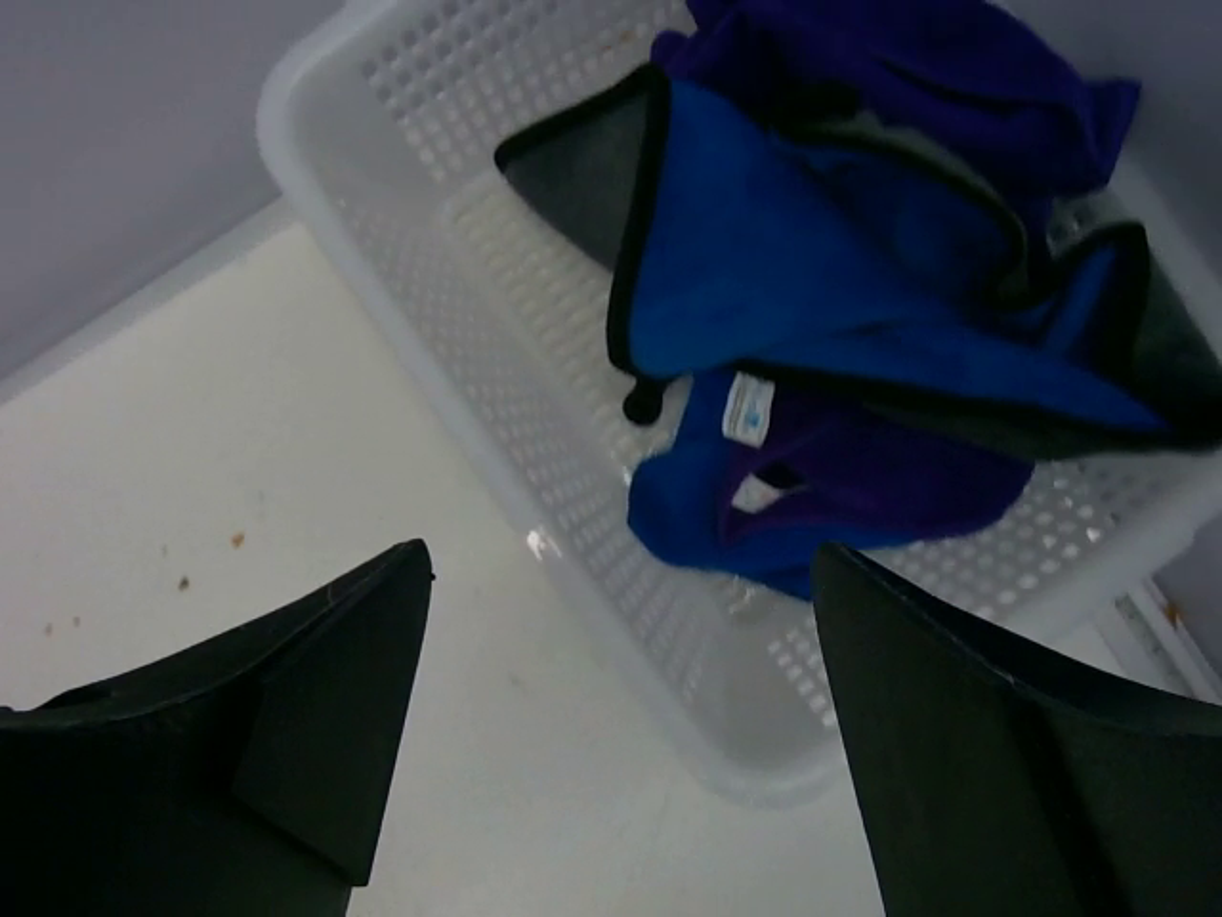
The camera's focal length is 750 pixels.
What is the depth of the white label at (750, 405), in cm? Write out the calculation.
Real span ~ 2.7 cm
Edges: (739, 440), (759, 378)
Span in the image = sqrt((759 - 739)**2 + (440 - 378)**2) = 65 px
Depth = focal length * real span / span in the image = 750 * 2.7 / 65 = 31.2 cm
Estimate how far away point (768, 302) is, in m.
0.28
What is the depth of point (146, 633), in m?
0.39
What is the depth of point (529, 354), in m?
0.38
